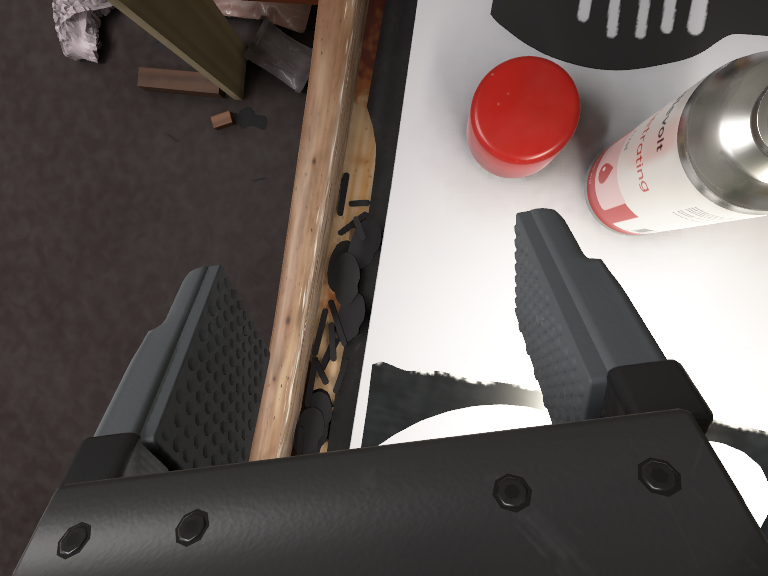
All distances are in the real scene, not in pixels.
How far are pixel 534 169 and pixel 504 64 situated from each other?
66 millimetres

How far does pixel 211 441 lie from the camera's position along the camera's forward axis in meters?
0.104

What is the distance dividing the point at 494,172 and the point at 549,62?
73 mm

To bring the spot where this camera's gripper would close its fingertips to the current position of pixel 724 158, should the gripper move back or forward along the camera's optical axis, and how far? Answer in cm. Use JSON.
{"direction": "forward", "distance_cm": 4.2}

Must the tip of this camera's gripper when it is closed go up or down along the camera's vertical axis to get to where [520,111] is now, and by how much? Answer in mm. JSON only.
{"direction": "up", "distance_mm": 105}

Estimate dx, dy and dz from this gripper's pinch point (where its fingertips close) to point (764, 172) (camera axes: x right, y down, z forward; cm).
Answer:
(14.1, -4.3, 3.8)

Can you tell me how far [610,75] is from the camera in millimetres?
308

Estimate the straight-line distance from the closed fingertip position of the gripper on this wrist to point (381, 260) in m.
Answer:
0.205

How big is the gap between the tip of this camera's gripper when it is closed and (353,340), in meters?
0.240

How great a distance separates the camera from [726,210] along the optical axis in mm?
189

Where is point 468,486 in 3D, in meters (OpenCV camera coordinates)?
(0.011, 0.026, 0.060)

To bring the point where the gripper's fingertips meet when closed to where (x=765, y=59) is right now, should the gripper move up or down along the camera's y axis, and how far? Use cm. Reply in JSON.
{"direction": "up", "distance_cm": 8.5}

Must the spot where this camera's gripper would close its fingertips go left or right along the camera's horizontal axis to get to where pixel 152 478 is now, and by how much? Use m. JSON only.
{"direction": "left", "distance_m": 0.033}

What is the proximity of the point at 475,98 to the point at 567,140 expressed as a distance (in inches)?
2.36

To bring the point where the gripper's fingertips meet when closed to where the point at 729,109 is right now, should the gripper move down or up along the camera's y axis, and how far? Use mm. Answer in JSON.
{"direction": "up", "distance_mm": 67}

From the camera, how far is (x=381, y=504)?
0.198ft

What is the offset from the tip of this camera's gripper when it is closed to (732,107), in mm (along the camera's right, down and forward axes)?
(130, -67, 39)

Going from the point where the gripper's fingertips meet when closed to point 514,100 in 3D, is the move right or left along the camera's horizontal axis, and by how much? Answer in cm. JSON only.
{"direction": "right", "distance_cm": 7.9}

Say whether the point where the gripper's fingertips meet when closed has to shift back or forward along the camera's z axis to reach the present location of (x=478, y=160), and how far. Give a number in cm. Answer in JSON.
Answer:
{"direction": "forward", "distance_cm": 18.4}

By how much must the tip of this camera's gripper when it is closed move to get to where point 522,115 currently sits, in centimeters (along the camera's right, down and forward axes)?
(8.4, -10.3, 14.2)
